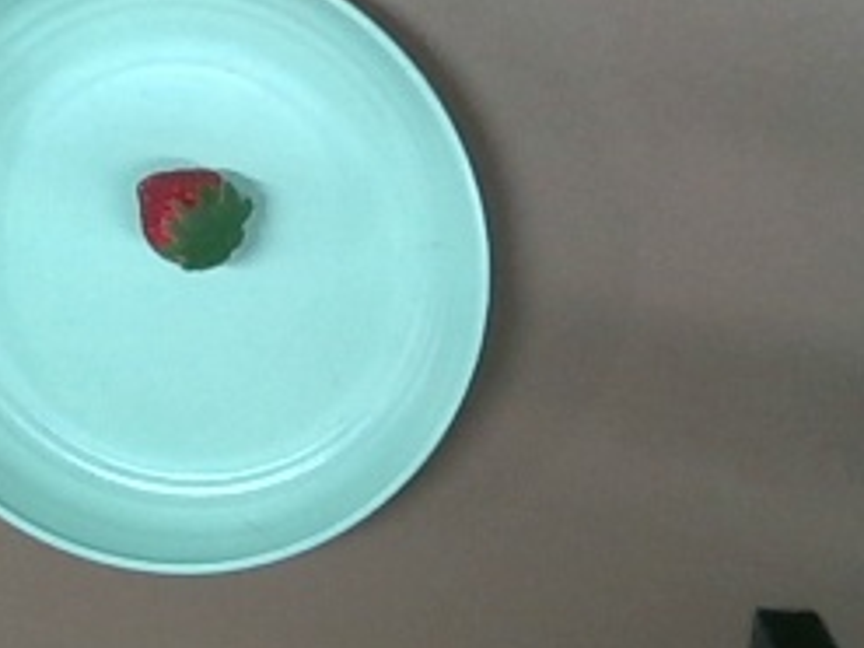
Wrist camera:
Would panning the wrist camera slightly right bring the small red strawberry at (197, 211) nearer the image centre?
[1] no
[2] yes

[1]

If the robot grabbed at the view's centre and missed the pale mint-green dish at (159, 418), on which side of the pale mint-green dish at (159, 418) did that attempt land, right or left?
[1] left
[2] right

[2]

